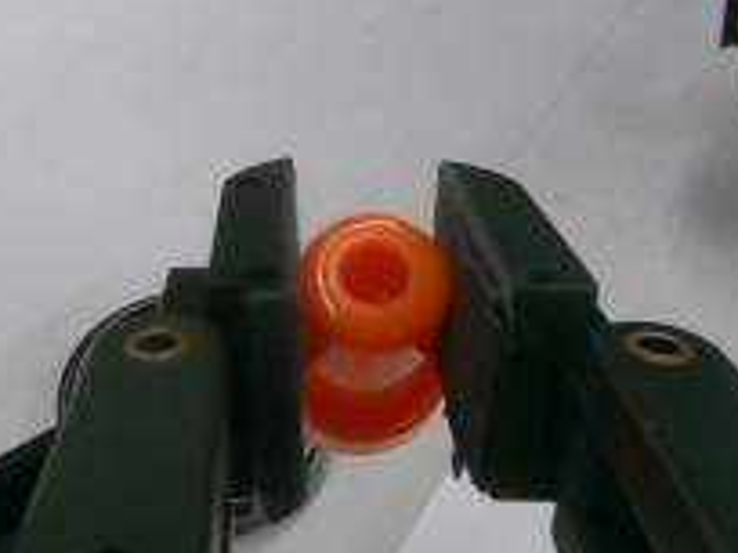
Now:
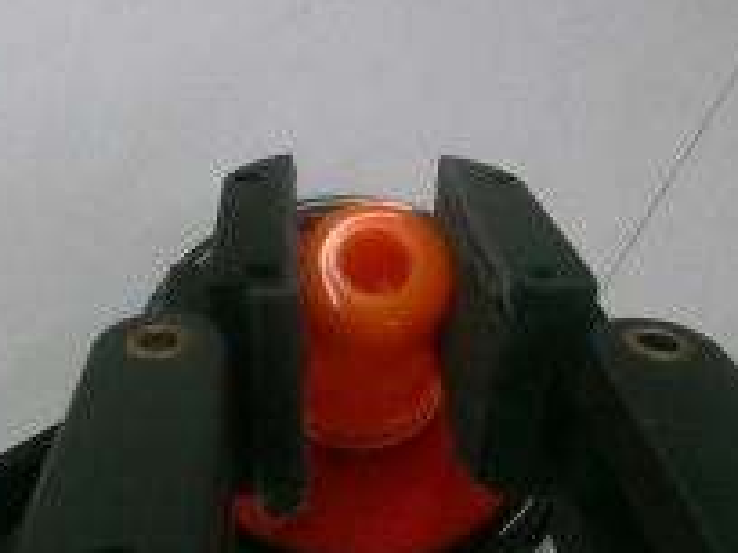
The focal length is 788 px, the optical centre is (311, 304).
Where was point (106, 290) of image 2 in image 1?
[45, 347]
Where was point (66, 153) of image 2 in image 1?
[20, 261]
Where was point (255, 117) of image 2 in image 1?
[147, 242]
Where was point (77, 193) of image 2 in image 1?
[27, 286]
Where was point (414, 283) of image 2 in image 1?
moved
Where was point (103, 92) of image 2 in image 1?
[46, 222]
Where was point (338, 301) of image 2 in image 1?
moved
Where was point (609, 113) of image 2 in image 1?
hidden
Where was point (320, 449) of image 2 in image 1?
hidden
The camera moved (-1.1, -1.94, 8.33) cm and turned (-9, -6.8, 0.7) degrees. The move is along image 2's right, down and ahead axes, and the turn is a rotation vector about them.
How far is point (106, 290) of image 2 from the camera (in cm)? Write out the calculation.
Same point in image 1: (45, 347)
Lens distortion: small
Corrected for the turn = (45, 347) rotated by (9, 6.8, -0.7) degrees = (145, 226)
Disparity in y = 226 - 290 = -64 px
Pixels from centre = 226 - 304 = -78 px
Depth = (focal length · move down - pixels from centre · move ahead) / disparity = (788 · (-1.94) - (-78) · 8.33) / (-64) = (-1528.72 - (-649.74)) / (-64) = -878.98 / (-64) = 13.7 cm
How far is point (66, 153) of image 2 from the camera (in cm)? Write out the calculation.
Same point in image 1: (20, 261)
Lens distortion: small
Corrected for the turn = (20, 261) rotated by (9, 6.8, -0.7) degrees = (116, 141)
Disparity in x = 116 - 66 = 50 px
Pixels from centre = 116 - 311 = -195 px
Depth = (focal length · move right - pixels from centre · move ahead) / disparity = (788 · (-1.1) - (-195) · 8.33) / 50 = (-866.8 - (-1624.35)) / 50 = 757.55 / 50 = 15.2 cm
